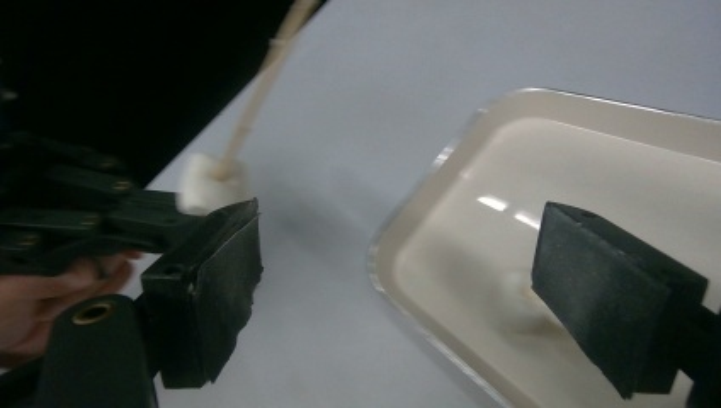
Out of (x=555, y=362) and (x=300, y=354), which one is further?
(x=300, y=354)

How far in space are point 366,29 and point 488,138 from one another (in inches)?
9.02

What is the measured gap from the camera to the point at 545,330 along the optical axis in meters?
0.164

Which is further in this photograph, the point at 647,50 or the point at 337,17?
the point at 337,17

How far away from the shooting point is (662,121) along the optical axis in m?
0.174

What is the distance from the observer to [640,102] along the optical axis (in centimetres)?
20.0

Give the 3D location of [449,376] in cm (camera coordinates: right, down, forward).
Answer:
(4.3, 8.2, 17.5)

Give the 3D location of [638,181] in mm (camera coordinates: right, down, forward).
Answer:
(135, -11, 178)

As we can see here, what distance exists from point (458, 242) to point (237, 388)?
0.164m

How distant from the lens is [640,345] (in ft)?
0.216

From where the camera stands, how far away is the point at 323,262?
0.822 ft

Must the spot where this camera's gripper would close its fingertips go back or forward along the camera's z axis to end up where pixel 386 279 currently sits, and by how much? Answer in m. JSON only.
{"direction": "forward", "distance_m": 0.096}

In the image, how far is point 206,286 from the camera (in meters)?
0.068

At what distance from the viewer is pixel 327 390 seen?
0.201 metres

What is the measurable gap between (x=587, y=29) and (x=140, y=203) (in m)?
0.288

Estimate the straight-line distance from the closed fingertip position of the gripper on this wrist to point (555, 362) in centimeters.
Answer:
10.5

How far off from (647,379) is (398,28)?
36.2cm

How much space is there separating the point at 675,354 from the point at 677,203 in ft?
0.449

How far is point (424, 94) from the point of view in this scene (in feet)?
0.960

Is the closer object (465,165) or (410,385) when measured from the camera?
(410,385)

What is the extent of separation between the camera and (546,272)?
94 millimetres

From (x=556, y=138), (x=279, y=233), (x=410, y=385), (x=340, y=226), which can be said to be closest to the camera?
(x=410, y=385)

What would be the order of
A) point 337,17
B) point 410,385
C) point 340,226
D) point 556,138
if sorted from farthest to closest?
point 337,17 > point 340,226 > point 556,138 > point 410,385

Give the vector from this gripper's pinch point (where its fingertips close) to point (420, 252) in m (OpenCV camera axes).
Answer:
(0.027, 0.022, 0.104)

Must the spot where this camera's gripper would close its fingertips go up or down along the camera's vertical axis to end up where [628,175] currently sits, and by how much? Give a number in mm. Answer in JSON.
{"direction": "up", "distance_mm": 20}

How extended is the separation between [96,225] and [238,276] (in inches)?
4.34

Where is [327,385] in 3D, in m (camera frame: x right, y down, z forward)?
(-0.018, 0.100, 0.203)
